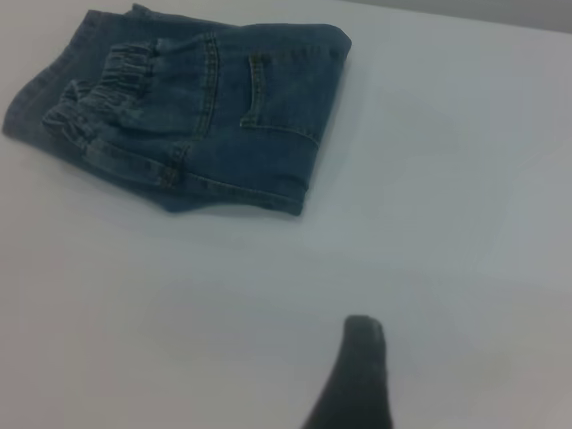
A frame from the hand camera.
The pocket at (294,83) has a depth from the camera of 61.1 centimetres.
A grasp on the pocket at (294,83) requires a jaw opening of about 8.4 centimetres.
